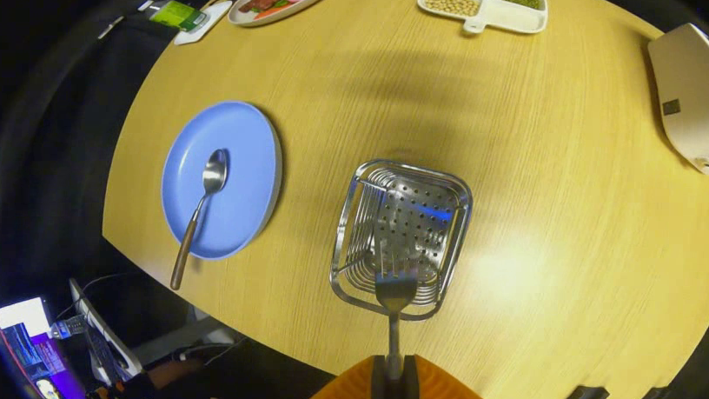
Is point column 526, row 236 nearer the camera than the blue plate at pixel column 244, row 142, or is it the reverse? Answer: point column 526, row 236
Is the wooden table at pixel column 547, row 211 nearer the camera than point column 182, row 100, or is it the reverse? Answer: wooden table at pixel column 547, row 211
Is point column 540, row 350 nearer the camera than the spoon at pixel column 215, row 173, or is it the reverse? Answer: point column 540, row 350
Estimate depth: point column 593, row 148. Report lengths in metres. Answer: 0.202
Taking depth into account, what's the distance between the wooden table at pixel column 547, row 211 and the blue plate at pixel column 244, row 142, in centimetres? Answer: 34.1
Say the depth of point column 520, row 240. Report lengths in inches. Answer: 8.8
